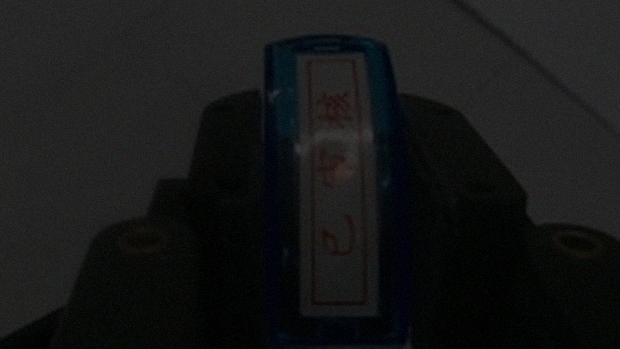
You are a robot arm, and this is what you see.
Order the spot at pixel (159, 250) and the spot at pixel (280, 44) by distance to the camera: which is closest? spot at pixel (159, 250)
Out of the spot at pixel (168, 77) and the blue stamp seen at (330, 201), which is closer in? blue stamp seen at (330, 201)
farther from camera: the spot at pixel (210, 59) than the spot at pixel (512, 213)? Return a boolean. True
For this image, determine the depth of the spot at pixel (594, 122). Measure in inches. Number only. 7.9
